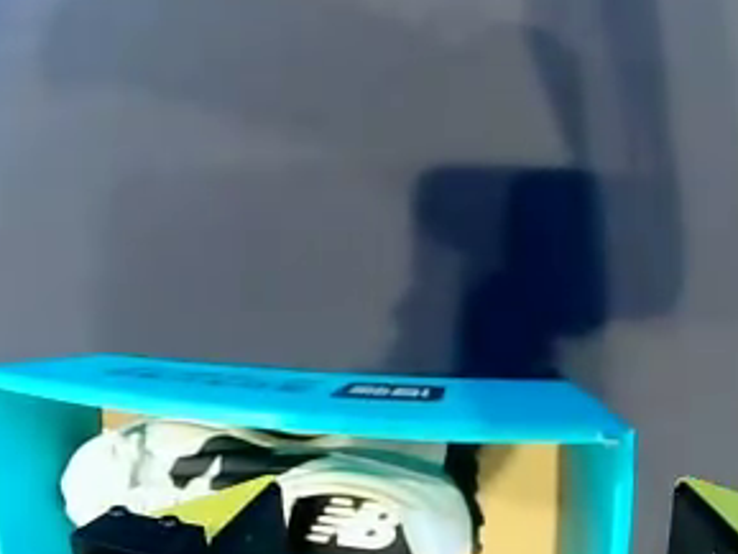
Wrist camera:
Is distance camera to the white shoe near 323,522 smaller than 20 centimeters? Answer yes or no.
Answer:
No.
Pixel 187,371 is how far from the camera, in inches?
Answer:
About 13.3 inches.
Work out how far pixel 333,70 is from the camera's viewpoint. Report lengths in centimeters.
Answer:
About 38.1 centimeters.
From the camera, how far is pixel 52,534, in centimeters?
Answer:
About 31.6 centimeters.
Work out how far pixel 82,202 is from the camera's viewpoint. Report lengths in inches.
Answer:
About 16.5 inches.
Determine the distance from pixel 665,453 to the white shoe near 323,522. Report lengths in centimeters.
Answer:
About 23.2 centimeters.
